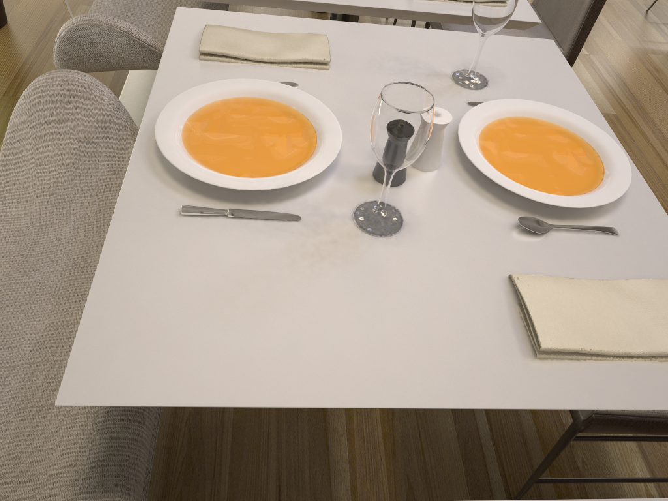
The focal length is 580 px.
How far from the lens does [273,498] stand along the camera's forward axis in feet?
4.39

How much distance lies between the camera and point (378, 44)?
1346mm

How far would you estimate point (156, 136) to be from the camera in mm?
959

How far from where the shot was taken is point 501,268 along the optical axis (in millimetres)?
885

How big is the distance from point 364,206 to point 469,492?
0.86m

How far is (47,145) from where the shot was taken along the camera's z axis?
126 centimetres

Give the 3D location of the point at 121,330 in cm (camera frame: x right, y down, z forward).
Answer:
(-27, 13, 73)

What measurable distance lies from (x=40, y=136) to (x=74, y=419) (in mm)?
655

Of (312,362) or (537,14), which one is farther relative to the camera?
(537,14)

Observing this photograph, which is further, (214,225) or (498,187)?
(498,187)

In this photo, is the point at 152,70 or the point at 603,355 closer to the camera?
the point at 603,355

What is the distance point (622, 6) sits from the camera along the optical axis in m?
3.68

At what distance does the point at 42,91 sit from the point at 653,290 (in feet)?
4.02

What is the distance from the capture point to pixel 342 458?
1.42 meters

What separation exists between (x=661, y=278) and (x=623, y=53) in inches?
108

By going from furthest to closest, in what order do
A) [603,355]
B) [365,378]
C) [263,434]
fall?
[263,434]
[603,355]
[365,378]

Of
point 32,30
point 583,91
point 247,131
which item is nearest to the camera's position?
point 247,131

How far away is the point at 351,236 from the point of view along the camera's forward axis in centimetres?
90

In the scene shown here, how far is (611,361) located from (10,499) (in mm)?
866

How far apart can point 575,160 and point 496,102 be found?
20cm

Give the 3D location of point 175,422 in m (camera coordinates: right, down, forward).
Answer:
(-0.39, 0.49, 1.44)

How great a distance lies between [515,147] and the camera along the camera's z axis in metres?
1.08

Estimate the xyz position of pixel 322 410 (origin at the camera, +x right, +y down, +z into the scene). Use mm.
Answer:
(-30, 480, 1504)
